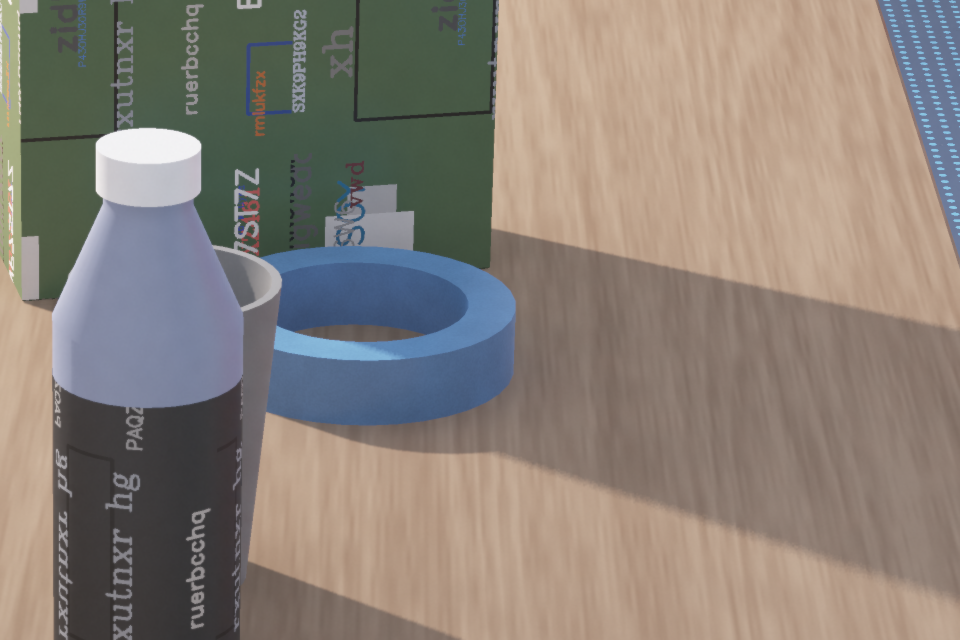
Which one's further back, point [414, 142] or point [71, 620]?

That would be point [414, 142].

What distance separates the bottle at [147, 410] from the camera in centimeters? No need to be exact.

Around 128 cm.

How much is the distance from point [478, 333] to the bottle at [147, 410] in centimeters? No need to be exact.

Just about 29 cm.

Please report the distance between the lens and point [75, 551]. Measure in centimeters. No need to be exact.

Roughly 130 cm.

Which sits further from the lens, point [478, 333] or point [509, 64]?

point [509, 64]

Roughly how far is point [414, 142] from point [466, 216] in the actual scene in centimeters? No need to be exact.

The distance is about 4 cm.

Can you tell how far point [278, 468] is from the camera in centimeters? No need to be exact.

Depth: 149 cm.

